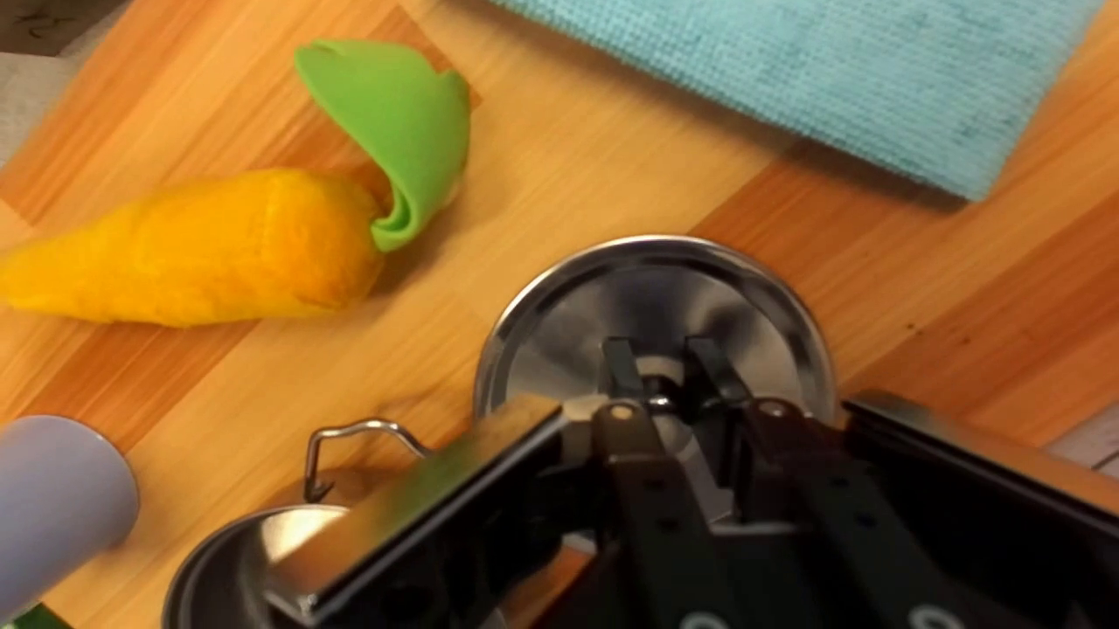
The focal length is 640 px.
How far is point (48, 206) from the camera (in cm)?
17.9
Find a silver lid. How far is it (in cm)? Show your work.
Location: (546, 358)
Edge pixels: (495, 325), (817, 329)
Size in pixels = √((817 - 495)² + (329 - 325)²) = 322 px
True size ≈ 8.6 cm
Depth = focal length · true size / size in pixels = 640 · 8.6 / 322 = 17.1 cm
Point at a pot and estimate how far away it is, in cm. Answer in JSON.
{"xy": [211, 568], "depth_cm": 18.5}
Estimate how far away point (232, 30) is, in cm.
16.2
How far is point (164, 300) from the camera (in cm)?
14.8
